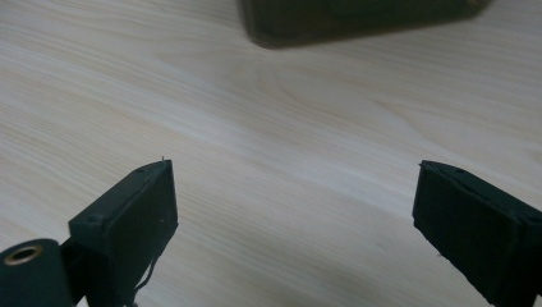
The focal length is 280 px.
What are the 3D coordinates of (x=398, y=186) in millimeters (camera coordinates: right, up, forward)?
(68, -17, 147)

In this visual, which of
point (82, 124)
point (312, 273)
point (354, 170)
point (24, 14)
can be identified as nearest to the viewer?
point (312, 273)

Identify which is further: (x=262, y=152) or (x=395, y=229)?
(x=262, y=152)

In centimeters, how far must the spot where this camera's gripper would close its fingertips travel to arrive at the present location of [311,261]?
4.8

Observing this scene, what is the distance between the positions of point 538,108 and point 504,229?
0.164 m

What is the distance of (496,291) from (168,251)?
0.124 metres

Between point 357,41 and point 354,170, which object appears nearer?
point 354,170

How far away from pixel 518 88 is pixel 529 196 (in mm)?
79

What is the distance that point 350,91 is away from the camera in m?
0.182

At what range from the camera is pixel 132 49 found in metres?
0.211

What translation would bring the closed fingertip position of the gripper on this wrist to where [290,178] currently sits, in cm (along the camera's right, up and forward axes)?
(0.2, -0.7, 3.9)

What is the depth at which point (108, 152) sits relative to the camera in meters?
0.163

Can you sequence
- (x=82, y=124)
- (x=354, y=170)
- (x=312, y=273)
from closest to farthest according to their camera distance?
1. (x=312, y=273)
2. (x=354, y=170)
3. (x=82, y=124)

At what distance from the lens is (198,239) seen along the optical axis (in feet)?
0.444

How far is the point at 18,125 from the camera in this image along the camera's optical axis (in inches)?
6.91

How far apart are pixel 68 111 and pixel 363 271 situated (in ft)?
0.655

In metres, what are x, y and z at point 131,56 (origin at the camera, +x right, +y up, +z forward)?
(-0.104, 0.072, 0.206)

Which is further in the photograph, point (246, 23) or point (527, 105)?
point (246, 23)

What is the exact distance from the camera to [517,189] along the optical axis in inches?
5.64

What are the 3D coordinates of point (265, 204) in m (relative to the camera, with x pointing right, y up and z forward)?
(-0.003, -0.026, 0.144)

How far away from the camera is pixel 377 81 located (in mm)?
186

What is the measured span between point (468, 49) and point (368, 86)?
0.086 m

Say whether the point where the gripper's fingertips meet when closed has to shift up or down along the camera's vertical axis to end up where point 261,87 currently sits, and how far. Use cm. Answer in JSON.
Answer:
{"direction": "up", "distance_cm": 5.0}

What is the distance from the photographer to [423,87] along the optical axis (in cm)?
18.2

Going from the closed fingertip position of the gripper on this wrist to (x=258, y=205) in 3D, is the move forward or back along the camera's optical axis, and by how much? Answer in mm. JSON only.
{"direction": "forward", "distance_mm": 31}

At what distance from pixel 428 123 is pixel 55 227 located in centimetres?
21.4

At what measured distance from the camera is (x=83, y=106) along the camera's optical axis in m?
0.182
